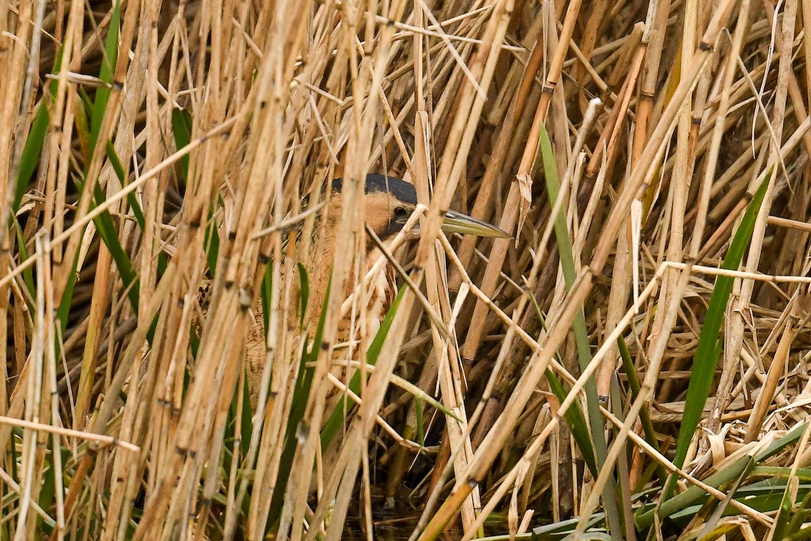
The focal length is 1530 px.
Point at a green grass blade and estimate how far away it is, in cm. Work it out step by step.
Location: (713, 333)
Endpoints: (666, 496), (766, 173)
Span in the image = √((766 - 666)² + (496 - 173)²) = 338 px
True span ≈ 26.2 cm
Distance = focal length × true span / span in the image = 1530 × 26.2 / 338 = 118.6 cm
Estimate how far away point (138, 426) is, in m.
1.05
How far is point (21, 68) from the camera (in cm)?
102.1
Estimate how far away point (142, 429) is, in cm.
106.2
